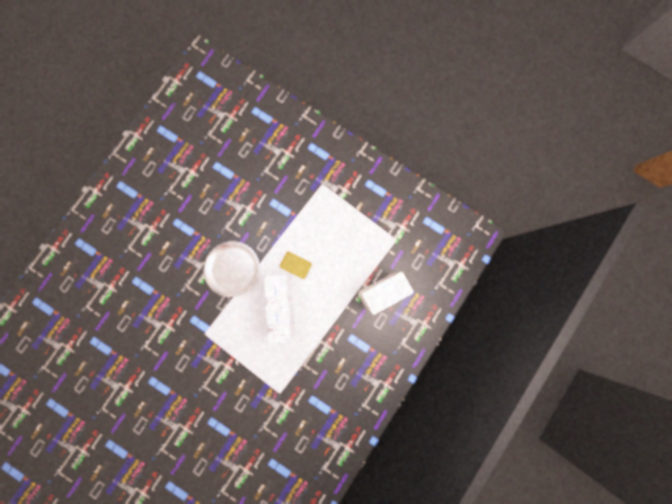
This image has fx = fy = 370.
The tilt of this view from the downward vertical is 5°.
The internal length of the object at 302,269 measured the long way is 0.078 m.
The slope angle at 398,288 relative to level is 0°.
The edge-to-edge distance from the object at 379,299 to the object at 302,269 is 0.156 m.
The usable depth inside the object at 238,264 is 0.010 m.
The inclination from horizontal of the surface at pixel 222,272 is 0°.
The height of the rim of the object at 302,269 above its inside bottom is 0.008 m.
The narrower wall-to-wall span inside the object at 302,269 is 0.049 m.
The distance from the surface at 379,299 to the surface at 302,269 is 0.280 m.
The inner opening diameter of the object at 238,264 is 0.158 m.
